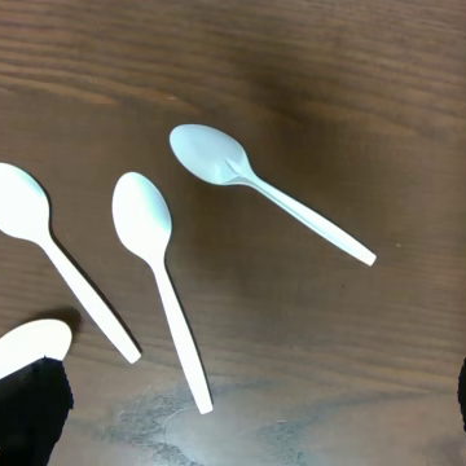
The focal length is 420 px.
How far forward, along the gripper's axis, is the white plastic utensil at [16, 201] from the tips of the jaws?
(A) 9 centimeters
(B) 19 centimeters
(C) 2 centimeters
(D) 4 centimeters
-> B
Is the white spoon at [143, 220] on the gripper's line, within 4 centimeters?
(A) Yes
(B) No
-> B
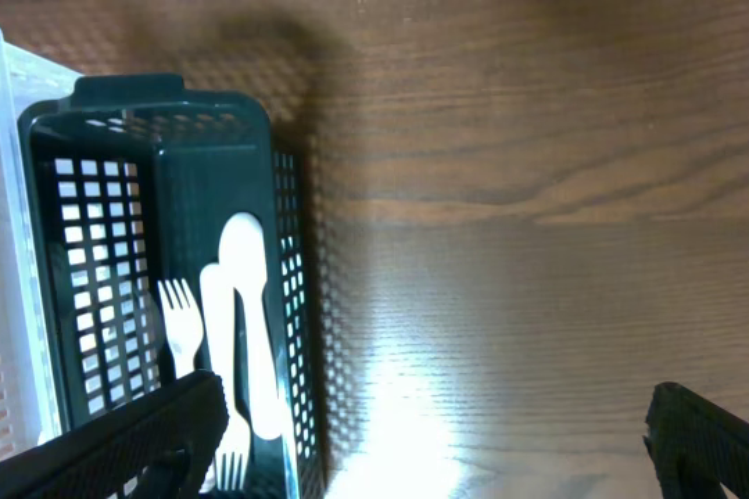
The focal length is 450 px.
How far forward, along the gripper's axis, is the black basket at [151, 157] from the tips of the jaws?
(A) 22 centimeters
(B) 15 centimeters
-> A
